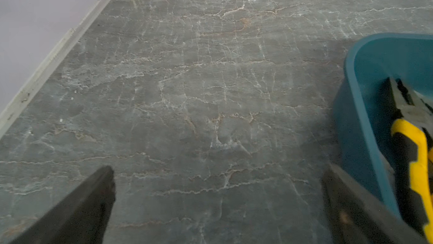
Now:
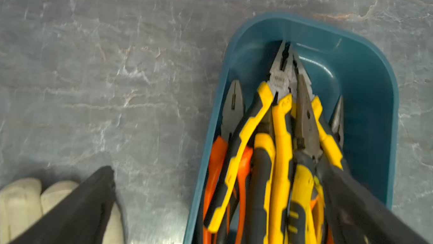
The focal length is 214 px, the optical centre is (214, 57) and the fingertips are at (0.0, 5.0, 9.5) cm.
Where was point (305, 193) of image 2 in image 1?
out of view
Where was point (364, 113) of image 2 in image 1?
out of view
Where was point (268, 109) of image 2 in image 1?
[428, 153]
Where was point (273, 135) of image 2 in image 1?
out of view
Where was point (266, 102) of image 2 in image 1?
[419, 141]
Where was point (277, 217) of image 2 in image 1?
out of view
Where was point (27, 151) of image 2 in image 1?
out of view
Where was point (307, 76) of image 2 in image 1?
out of view
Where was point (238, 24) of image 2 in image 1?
[326, 77]
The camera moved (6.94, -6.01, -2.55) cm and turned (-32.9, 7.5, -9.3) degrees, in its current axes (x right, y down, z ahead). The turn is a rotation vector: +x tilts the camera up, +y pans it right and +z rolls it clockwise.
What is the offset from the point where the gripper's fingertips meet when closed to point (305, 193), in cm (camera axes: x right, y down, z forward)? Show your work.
Match in image 1: out of view, so can't triangulate
Estimated depth ≈ 17.7 cm
Right of the camera ≈ 7.5 cm
Down from the camera ≈ 10.5 cm
From the fingertips = (right, down, depth) − fingertips = (7.5, 10.5, 17.7) − (0.0, 5.0, 9.5) = (7.5, 5.5, 8.2) cm
If I closed now, would that point be between the fingertips? no
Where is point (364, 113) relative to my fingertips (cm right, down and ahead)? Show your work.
Match in image 1: out of view, so can't triangulate
Estimated depth ≈ 21.6 cm
Right of the camera ≈ 15.1 cm
Down from the camera ≈ 5.4 cm
From the fingertips = (right, down, depth) − fingertips = (15.1, 5.4, 21.6) − (0.0, 5.0, 9.5) = (15.1, 0.4, 12.1) cm
If I closed now, would that point be between the fingertips? no
